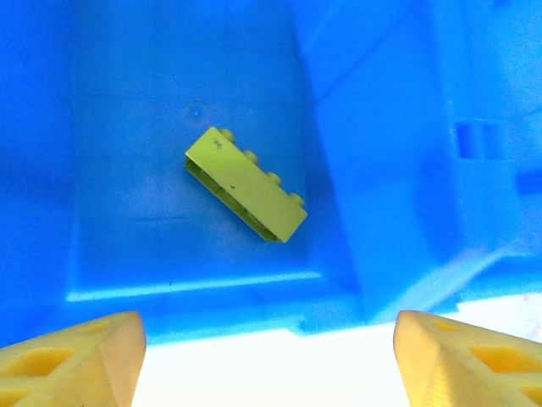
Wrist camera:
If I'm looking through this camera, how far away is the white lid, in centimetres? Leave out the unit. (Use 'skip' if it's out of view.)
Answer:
skip
the depth at the lime brick, in centimetres? Leave out the unit. (Use 'skip' if it's out of view.)
Answer:
15.8
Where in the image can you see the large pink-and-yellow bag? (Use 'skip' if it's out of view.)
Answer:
skip
